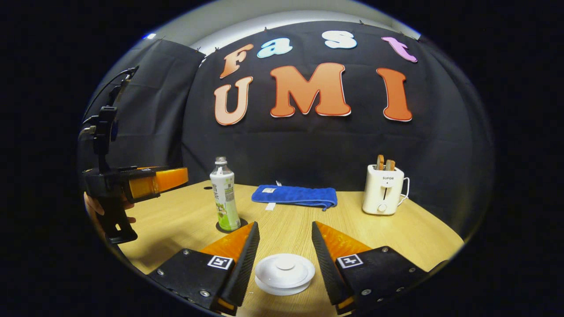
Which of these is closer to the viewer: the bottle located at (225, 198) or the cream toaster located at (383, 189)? The bottle is the nearer one.
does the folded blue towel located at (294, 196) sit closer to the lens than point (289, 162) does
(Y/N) Y
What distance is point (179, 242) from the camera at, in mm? I'd say 248mm.
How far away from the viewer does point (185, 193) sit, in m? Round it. Roughly 0.61m from the viewpoint.
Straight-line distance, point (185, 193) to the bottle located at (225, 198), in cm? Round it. Just about 48cm.
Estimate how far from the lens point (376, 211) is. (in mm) Point (376, 211) sits about 370mm away.
